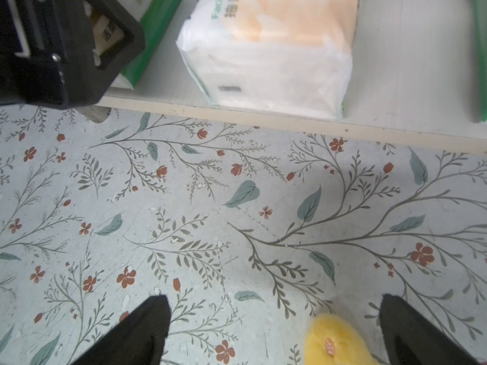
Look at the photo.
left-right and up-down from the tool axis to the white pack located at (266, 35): 0.004m to the left, then 0.096m up
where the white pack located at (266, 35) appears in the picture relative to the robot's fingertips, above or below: above
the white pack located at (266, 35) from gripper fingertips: 0.112m
